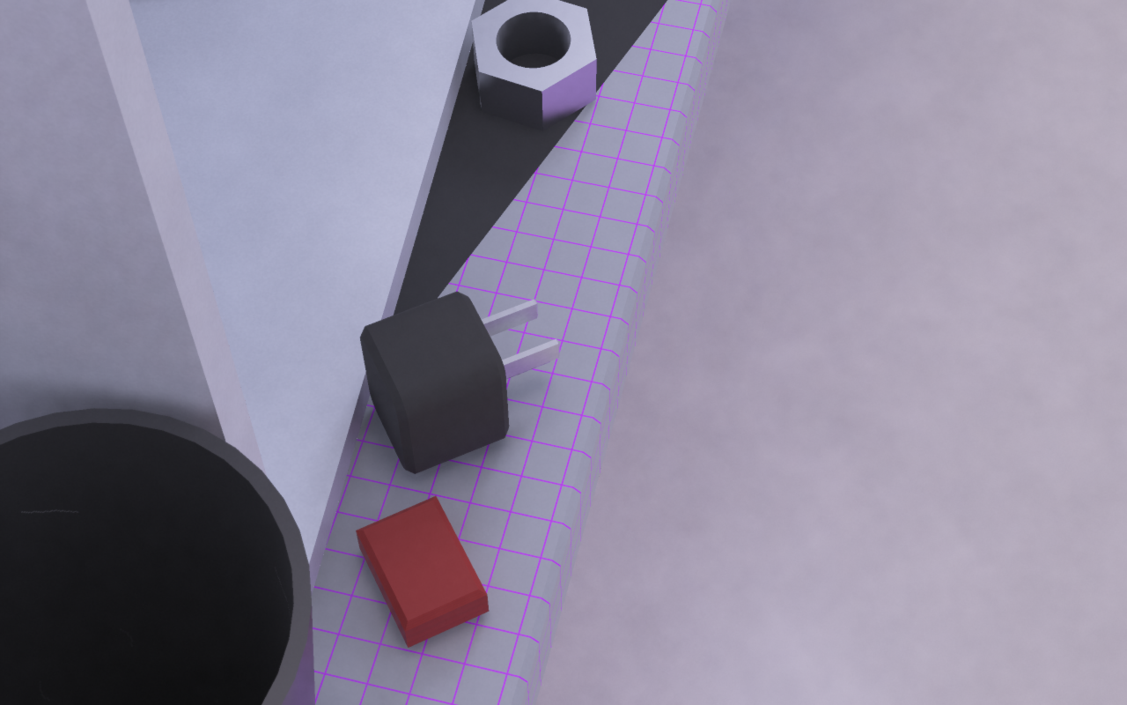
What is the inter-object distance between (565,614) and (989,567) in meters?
0.316

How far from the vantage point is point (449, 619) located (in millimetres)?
431

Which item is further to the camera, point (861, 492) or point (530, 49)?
point (861, 492)

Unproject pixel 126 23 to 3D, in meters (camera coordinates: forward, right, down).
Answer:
(0.265, -0.062, -0.047)

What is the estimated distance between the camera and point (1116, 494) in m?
1.424

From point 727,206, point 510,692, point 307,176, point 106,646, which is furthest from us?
point 727,206

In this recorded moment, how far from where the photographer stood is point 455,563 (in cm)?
43.3

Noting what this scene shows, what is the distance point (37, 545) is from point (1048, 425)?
1199 millimetres

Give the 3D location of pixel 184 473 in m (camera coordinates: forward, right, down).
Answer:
(0.343, -0.069, 0.022)

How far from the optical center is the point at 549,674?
134.9cm

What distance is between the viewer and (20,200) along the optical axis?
29.3cm

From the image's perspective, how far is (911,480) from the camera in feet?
4.697

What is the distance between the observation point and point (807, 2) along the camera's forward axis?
169.8 cm

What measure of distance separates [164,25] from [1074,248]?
3.786 feet

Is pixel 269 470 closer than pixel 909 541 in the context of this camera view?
Yes

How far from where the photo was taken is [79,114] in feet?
0.890

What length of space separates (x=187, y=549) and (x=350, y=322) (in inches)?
4.59
